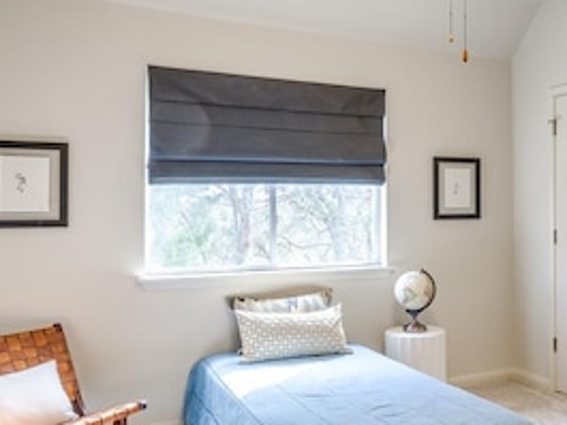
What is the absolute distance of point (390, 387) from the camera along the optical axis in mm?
2995

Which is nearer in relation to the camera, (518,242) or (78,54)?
(78,54)

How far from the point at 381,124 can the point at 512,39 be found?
116cm

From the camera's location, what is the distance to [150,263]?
3.97 m

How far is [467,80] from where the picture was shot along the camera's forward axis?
14.9 feet

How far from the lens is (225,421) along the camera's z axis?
3141 mm

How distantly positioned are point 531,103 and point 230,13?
2094mm

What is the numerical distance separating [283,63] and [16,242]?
68.9 inches

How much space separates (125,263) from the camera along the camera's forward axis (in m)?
3.87

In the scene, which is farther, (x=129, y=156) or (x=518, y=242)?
(x=518, y=242)

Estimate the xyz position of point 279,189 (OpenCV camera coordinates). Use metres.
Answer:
(0.00, -0.15, 4.23)

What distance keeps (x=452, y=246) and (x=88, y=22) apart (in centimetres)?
260

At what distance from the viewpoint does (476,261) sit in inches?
179

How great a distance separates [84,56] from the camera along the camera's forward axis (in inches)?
150

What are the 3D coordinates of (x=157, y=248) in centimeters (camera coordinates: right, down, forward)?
(-67, 20, 400)

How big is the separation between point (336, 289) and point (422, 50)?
1723mm

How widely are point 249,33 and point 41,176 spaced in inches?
54.6

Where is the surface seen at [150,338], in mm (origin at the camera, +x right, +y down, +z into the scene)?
(-688, 690, 3895)

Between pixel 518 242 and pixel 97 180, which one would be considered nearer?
pixel 97 180

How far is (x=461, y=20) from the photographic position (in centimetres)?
422

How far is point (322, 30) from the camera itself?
4198 mm
